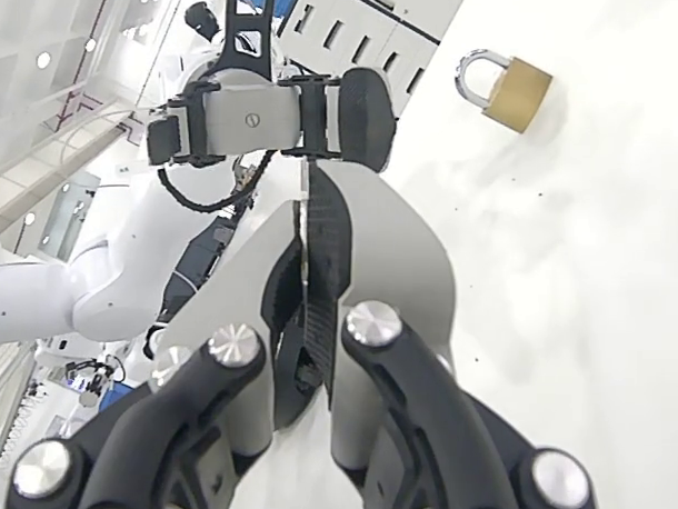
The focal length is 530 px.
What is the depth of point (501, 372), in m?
0.285
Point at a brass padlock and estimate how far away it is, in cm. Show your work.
Position in the image: (519, 89)
Edge pixels: (485, 112), (513, 58)
Apparent size = √((513 − 485)² + (112 − 58)²) = 61 px
True size ≈ 4.1 cm
Depth = focal length × true size ÷ apparent size = 530 × 4.1 ÷ 61 = 35.6 cm
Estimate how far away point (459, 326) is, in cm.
34.5
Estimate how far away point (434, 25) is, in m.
2.121
